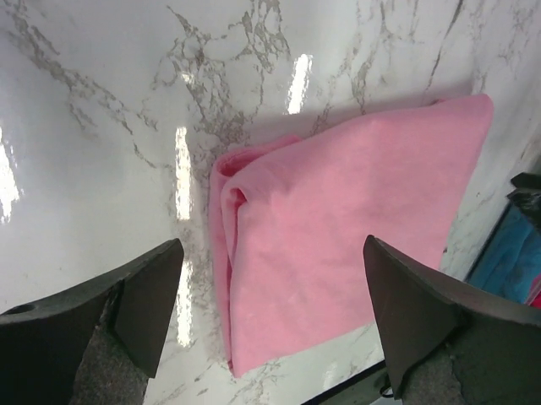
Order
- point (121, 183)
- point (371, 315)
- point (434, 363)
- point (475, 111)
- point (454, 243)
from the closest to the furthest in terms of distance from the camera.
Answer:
point (434, 363)
point (121, 183)
point (475, 111)
point (371, 315)
point (454, 243)

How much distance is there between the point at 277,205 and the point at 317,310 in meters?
0.135

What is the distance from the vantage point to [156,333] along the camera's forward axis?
0.380 feet

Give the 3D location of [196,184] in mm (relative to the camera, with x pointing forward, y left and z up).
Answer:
(196, 46, 12)

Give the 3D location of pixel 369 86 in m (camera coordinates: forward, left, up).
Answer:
(0.224, -0.064, 0.080)

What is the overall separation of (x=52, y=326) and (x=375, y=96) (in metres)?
0.227

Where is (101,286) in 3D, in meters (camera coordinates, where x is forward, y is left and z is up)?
(0.090, 0.047, -0.022)

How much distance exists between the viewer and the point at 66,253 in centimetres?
17.6

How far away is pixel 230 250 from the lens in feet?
0.649

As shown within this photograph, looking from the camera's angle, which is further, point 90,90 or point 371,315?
point 371,315

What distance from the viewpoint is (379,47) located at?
212 mm

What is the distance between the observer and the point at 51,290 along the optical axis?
183 mm

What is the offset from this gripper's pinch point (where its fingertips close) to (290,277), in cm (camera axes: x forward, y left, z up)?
(8.6, -1.3, -3.3)

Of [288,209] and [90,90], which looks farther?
[288,209]

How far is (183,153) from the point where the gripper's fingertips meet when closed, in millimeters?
74

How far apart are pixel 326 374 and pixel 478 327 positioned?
17.25 inches

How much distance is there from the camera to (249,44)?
0.555 ft

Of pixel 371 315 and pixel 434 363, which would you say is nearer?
pixel 434 363

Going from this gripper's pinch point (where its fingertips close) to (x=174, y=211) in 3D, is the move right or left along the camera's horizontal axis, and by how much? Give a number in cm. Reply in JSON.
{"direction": "left", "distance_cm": 5.8}

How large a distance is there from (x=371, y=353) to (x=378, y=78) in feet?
1.389

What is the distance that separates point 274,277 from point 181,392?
0.540ft

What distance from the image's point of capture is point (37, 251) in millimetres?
168

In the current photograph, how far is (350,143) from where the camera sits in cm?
21.1

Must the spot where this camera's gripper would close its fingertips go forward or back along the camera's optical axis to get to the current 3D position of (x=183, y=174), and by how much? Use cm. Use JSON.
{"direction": "forward", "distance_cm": 3.8}

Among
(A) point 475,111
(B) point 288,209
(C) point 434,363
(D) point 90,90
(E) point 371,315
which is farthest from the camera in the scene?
(E) point 371,315

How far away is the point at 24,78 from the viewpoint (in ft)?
0.429

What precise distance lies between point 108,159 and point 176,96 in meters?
0.046
